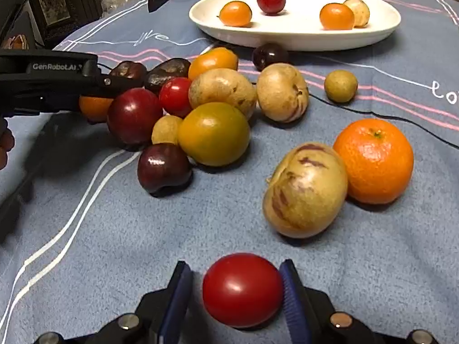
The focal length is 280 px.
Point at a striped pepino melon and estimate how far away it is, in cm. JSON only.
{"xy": [305, 190], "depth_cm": 10.9}
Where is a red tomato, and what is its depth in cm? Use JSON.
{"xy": [242, 290], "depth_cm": 10.0}
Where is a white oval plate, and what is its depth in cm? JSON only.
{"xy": [384, 27], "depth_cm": 20.1}
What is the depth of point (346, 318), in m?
0.075
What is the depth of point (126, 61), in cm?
24.9
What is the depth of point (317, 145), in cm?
11.7
